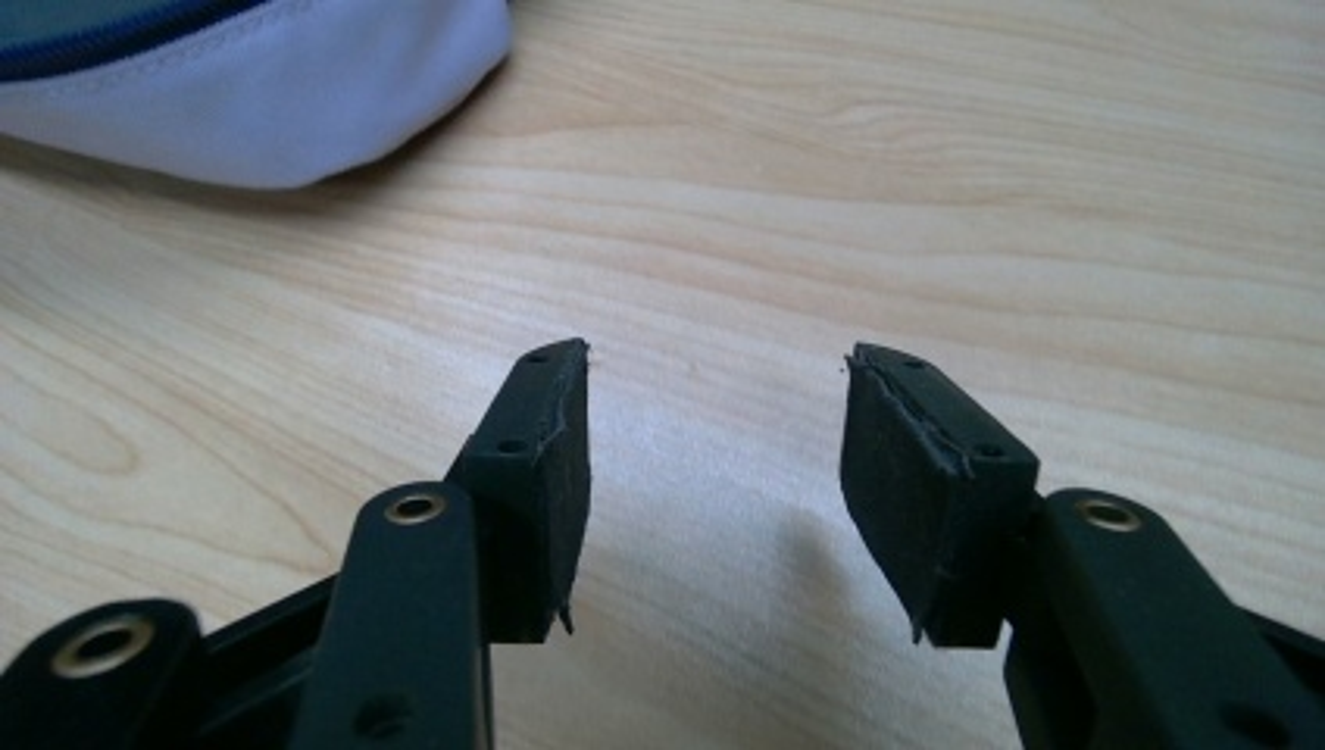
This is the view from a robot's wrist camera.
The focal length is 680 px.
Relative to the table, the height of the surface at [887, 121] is 0 cm.
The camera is 12 cm above the table.
